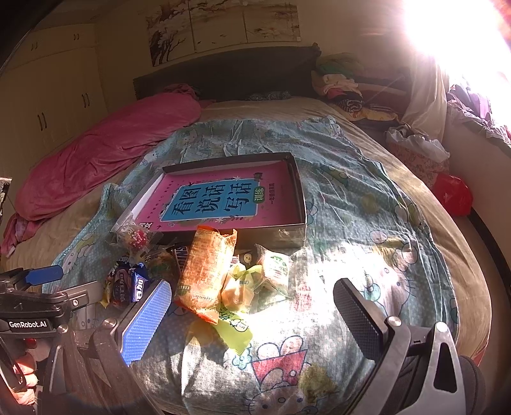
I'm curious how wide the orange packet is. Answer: 43 mm
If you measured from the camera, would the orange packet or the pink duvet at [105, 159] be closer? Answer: the orange packet
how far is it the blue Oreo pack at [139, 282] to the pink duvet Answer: 627 mm
